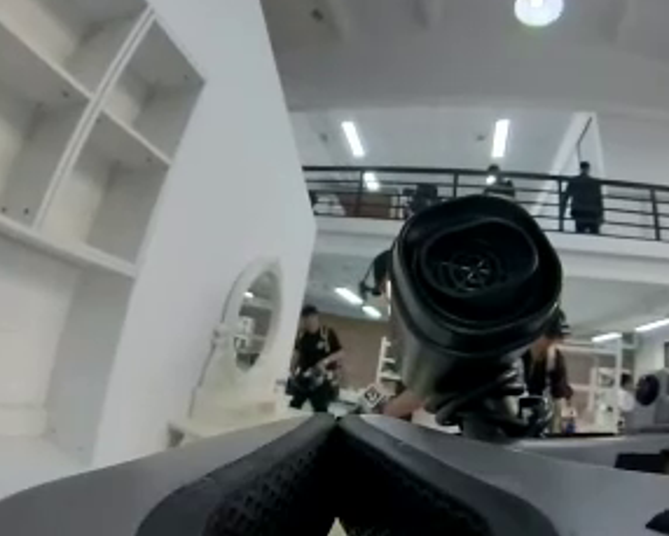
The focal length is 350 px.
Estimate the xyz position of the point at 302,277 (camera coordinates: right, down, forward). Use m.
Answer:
(-0.235, 0.071, 2.625)

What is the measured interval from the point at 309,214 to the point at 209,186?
4.108 feet

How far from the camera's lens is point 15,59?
507mm

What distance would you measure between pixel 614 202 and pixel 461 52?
124.69 inches

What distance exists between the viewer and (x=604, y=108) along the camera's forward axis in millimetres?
4304

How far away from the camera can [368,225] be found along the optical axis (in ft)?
14.809

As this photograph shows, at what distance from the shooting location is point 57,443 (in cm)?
77.4

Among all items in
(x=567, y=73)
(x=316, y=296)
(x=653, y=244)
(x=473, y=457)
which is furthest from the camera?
(x=316, y=296)

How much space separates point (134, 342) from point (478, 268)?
50.95 inches

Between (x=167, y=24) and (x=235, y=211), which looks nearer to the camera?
(x=167, y=24)

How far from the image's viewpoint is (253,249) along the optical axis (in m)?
1.901

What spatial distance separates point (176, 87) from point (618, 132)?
6.436m

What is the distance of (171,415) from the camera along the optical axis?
1.370m

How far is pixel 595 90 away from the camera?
4337 mm

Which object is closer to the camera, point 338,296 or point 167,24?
point 167,24

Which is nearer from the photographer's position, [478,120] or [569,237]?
[569,237]

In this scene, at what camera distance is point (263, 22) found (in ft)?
5.531

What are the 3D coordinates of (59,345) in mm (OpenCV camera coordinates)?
(-787, 234, 858)

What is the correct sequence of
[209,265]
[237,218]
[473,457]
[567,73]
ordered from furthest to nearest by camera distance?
[567,73]
[237,218]
[209,265]
[473,457]

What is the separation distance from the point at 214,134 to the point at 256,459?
1597 mm

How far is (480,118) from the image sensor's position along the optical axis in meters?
5.369

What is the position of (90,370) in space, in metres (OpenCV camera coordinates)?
(-0.641, 0.281, 0.810)

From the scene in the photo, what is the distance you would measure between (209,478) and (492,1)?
19.873 feet
